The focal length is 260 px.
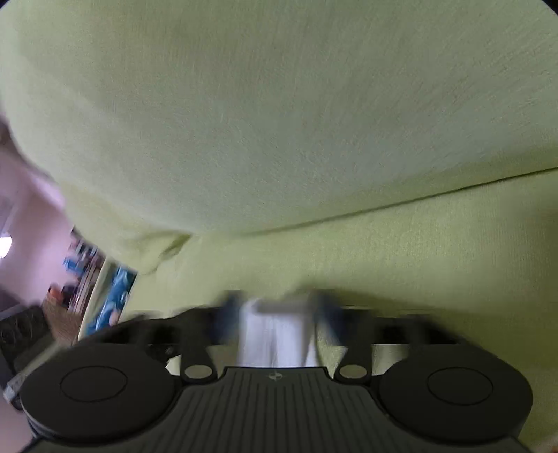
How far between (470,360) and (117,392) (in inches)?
3.64

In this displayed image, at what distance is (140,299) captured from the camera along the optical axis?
0.646m

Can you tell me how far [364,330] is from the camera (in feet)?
0.262

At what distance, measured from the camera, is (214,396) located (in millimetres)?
48

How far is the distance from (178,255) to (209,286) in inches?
8.21

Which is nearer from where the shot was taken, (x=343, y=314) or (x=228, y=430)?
(x=228, y=430)

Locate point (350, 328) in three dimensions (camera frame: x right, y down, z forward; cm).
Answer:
(2.3, 3.0, 8.3)

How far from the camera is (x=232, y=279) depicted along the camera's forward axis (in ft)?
0.889

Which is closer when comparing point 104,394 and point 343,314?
point 104,394

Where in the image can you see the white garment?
[279, 335]

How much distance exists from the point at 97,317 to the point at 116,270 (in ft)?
0.841

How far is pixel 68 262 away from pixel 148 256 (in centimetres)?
261.1

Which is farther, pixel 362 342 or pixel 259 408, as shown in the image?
pixel 362 342

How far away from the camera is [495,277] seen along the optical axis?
0.289 ft

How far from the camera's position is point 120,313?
0.837 m

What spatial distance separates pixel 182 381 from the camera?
0.054 metres

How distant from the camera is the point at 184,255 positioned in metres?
0.451

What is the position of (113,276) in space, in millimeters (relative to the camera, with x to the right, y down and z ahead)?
(-813, 179, 1080)
